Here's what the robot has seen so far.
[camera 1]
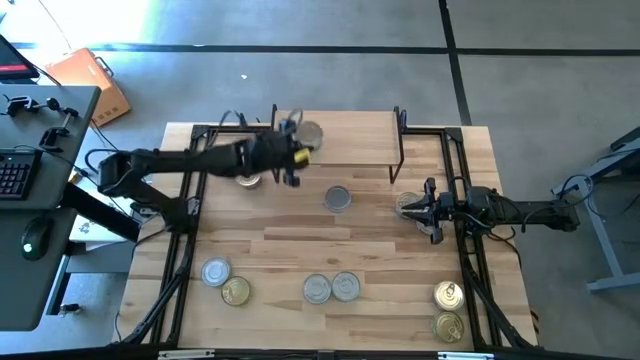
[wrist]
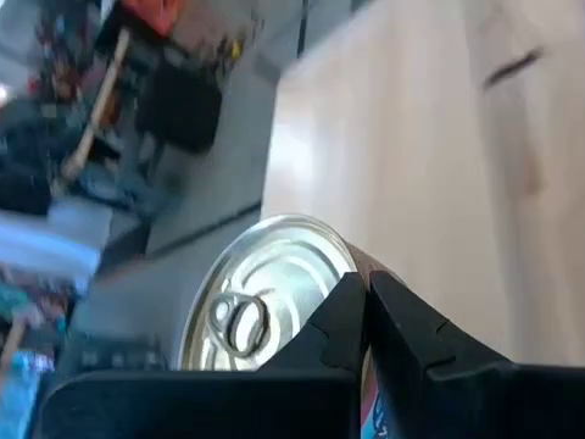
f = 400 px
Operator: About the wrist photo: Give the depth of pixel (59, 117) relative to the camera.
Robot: About 3.42 metres
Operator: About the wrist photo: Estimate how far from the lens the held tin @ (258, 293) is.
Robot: About 0.14 metres
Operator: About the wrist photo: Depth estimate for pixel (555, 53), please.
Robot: About 0.33 metres
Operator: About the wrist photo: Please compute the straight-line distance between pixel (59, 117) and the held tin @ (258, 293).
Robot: About 3.88 metres
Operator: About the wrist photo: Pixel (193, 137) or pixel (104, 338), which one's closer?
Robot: Pixel (104, 338)
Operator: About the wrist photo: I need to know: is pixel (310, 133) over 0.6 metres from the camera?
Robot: Nope
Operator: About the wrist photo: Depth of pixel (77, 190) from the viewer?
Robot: About 3.49 metres
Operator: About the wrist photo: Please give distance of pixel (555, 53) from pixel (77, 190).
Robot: About 3.75 metres
